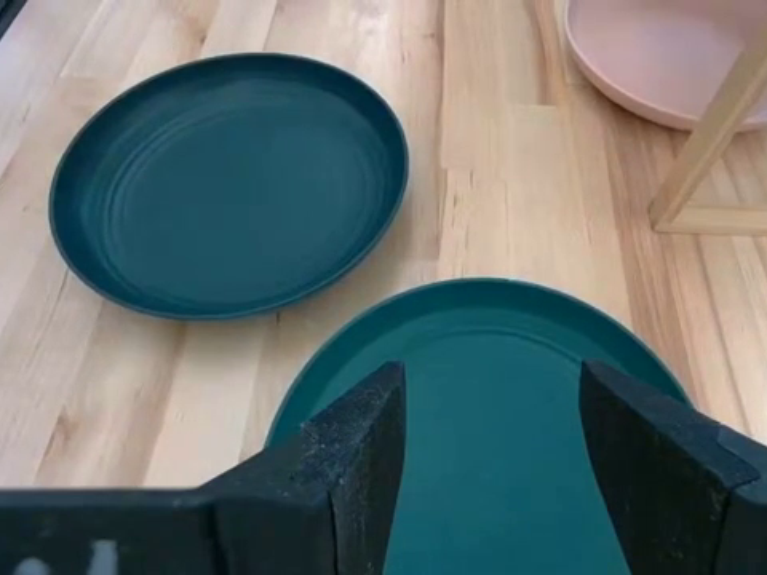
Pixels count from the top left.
[request] Is the width of the dark teal plate @ column 232, row 181 above 0.27 m?
[reply] No
[request] If you measured from the camera, would the dark teal plate @ column 232, row 181 or the pink plate @ column 657, row 48 be closer?
[reply] The dark teal plate
